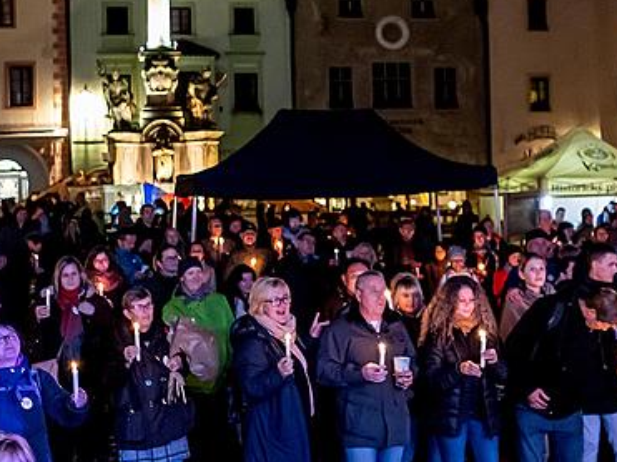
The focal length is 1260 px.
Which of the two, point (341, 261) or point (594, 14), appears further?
point (594, 14)

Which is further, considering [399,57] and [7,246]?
[399,57]

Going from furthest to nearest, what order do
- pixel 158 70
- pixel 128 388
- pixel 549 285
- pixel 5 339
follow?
pixel 158 70
pixel 549 285
pixel 128 388
pixel 5 339

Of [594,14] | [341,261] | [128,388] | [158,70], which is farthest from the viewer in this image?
[594,14]

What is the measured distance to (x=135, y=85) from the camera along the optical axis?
3787 cm

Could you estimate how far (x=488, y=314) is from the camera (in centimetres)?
792

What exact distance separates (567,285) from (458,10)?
32.5 meters

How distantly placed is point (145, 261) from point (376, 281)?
7.01 meters

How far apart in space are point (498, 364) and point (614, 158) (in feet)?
53.5

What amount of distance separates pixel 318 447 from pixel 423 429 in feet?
2.74

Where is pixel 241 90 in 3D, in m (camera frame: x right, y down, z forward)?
(-2.03, -4.32, 38.89)

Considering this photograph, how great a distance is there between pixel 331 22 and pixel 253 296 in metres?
32.0

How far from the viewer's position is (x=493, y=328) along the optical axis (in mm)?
7882

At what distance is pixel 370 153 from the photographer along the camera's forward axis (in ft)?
51.2

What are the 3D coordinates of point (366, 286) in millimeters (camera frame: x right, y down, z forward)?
(345, 329, 7395)

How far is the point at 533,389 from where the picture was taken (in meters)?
7.72

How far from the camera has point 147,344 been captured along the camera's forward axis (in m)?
8.00

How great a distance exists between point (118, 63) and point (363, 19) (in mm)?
7596

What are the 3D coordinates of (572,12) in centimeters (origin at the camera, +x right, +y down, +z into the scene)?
(850, -703, 4006)

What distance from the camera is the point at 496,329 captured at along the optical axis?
27.4 feet

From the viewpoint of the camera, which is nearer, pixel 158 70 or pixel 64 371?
pixel 64 371

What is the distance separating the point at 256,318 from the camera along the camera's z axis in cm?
753

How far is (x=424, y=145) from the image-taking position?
39.2 metres
